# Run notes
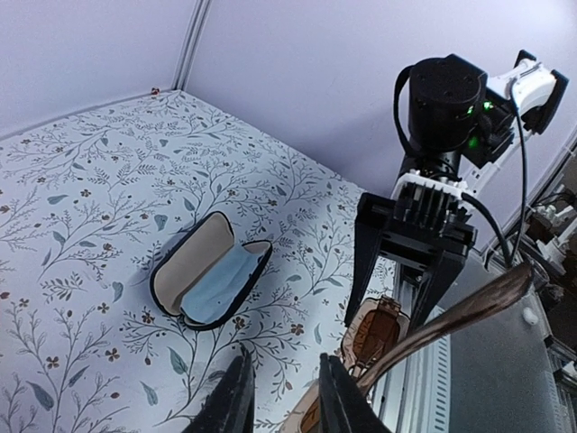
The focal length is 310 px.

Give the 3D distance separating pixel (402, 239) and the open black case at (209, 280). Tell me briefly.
Roughly 8.7 in in a straight line.
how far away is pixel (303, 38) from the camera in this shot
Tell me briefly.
That's 26.6 in.
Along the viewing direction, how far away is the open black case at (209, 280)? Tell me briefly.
It's 13.4 in away.
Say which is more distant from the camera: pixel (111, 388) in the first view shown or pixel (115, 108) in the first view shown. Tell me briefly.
The more distant is pixel (115, 108) in the first view shown.
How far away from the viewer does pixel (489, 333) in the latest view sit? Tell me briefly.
Maybe 19.2 in.
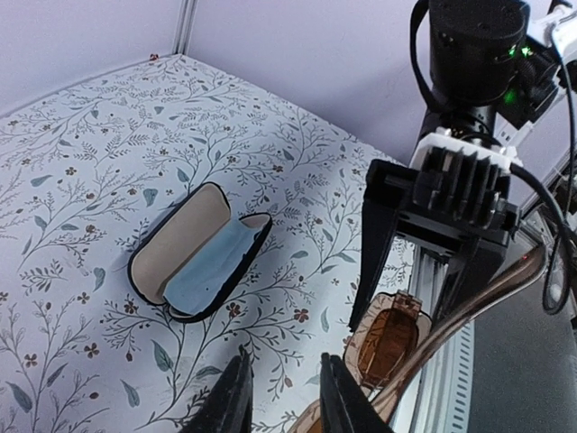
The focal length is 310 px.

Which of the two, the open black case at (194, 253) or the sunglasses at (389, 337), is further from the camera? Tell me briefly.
The open black case is further away.
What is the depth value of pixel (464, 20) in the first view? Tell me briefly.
Close to 20.1 in.
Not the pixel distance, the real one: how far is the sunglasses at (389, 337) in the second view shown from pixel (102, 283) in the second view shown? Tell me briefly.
Straight line: 10.4 in.
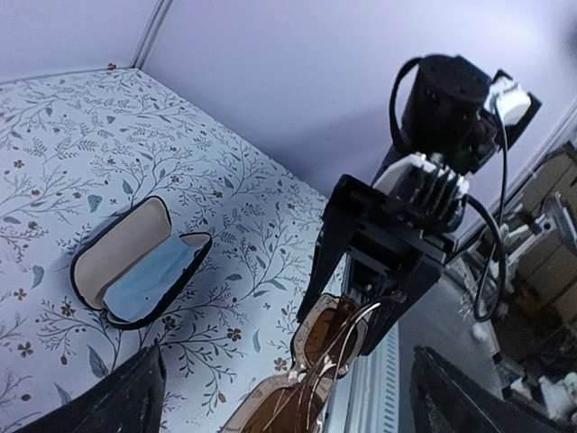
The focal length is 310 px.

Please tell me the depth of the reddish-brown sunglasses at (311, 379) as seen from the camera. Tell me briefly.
About 6.0 in.
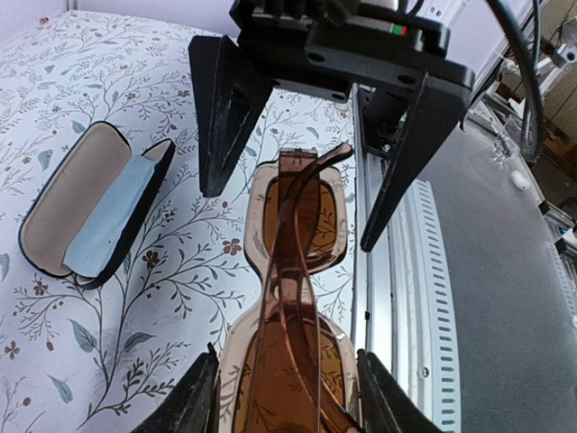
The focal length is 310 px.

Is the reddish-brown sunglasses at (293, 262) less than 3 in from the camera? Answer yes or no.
no
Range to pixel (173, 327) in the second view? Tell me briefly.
10.4 in from the camera.
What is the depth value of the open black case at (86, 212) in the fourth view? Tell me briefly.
It's roughly 9.0 in from the lens.
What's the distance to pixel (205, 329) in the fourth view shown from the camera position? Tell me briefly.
Pixel (205, 329) in the fourth view shown sits about 8.7 in away.
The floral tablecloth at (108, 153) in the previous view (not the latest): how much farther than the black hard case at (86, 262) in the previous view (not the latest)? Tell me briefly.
7.2 in behind.
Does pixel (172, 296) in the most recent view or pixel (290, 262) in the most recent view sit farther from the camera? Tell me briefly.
The more distant is pixel (172, 296) in the most recent view.
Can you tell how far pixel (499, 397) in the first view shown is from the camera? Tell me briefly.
It's about 14.3 in away.
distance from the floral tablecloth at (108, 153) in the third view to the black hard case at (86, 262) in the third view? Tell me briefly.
About 9.6 in.
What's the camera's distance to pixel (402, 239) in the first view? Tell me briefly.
Maybe 8.9 in.
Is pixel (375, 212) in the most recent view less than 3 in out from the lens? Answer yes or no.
no
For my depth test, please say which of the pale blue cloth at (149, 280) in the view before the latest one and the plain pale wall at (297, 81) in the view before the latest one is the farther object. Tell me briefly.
The plain pale wall, I'd say.
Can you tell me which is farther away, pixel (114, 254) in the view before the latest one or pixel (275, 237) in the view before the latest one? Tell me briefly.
Pixel (275, 237) in the view before the latest one, it's more distant.
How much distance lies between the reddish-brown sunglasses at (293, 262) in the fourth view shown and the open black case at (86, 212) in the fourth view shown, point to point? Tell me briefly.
Around 8.4 in.
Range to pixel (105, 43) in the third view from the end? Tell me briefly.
Its depth is about 20.9 in.
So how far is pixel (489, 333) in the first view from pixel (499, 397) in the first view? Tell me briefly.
About 5.9 in apart.
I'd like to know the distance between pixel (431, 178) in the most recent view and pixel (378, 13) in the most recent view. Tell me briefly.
About 15.3 in, straight-line.
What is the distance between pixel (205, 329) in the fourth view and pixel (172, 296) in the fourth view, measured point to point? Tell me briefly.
Best guess: 1.5 in.
